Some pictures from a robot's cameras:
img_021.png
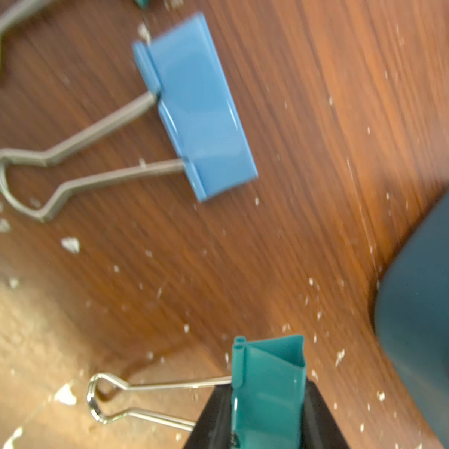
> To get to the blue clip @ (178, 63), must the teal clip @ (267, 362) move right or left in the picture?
Left
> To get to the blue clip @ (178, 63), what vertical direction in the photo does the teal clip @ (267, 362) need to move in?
Up
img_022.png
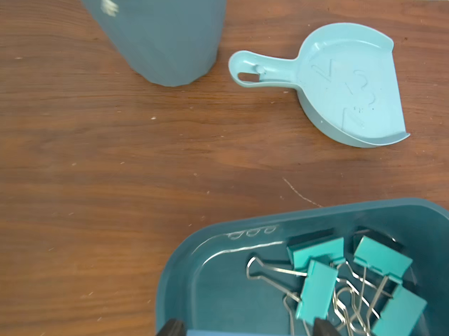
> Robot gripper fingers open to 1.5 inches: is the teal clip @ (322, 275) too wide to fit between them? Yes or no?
No
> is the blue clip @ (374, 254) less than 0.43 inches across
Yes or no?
No
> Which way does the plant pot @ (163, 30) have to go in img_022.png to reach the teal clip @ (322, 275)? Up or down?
Down
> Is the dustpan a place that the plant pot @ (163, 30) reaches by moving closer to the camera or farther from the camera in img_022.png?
Farther
